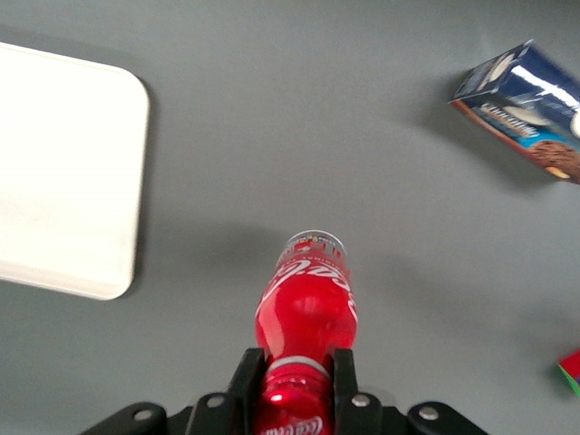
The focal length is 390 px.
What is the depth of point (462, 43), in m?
0.403
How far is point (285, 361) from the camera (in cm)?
13.9
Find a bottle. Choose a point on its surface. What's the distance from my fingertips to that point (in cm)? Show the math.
Where the fingertips would meet: at (293, 370), depth ~ 15.5 cm
Bottle: at (305, 321), depth ~ 16.8 cm
Ahead = object depth - fingertip depth = 16.8 - 15.5 = 1.3 cm
Right of the fingertips ~ 0.4 cm
Down from the fingertips ~ -1.7 cm
Straight-line distance = sqrt(ahead**2 + right**2 + down**2) = sqrt(1.3**2 + 0.4**2 + (-1.7)**2) = 2.2 cm
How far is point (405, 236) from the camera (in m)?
0.454
